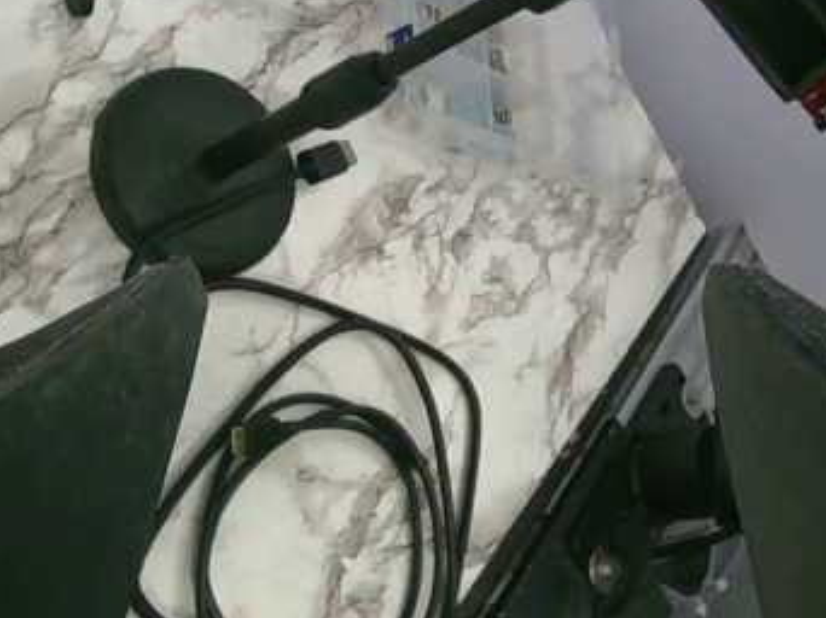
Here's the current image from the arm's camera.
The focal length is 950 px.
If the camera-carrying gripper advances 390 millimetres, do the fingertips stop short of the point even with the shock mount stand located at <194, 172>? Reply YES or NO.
NO.
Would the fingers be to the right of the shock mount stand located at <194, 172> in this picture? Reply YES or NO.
YES.
